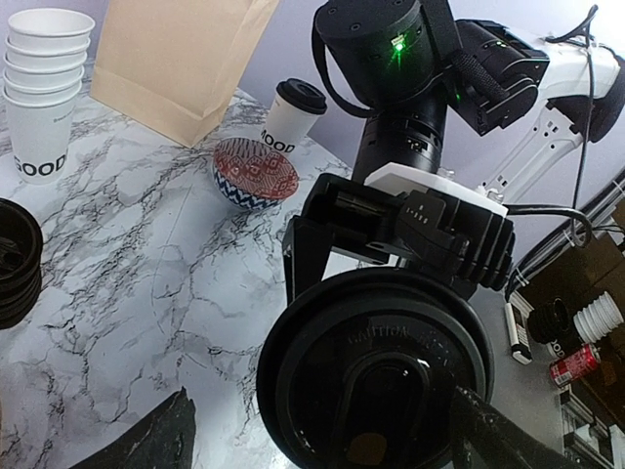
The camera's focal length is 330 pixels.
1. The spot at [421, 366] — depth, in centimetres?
Roughly 9.5 centimetres.
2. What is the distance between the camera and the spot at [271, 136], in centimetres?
About 52.2 centimetres.
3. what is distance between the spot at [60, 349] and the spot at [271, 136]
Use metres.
My estimate is 0.434 metres.
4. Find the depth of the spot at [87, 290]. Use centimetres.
Looks like 24.7 centimetres.
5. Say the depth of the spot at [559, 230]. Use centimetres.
It's 60.2 centimetres away.
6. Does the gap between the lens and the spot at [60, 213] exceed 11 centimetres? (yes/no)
Yes.
